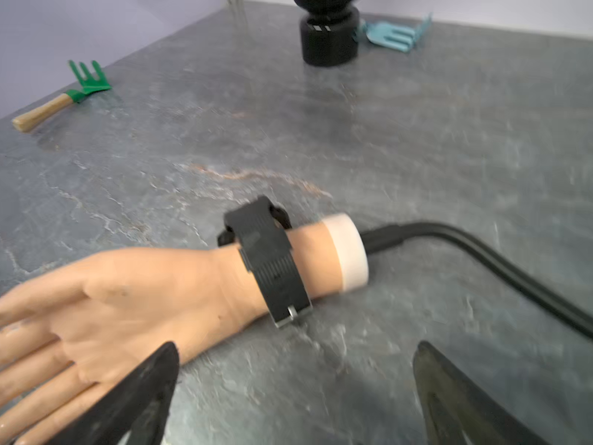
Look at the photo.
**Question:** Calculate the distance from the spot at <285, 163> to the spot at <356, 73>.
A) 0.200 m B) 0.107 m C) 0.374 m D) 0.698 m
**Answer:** A) 0.200 m

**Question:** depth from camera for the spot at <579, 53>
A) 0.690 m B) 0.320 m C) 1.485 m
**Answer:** B) 0.320 m

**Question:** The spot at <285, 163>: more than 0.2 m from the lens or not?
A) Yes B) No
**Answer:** A) Yes

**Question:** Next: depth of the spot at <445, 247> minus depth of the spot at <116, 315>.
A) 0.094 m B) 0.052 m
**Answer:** B) 0.052 m

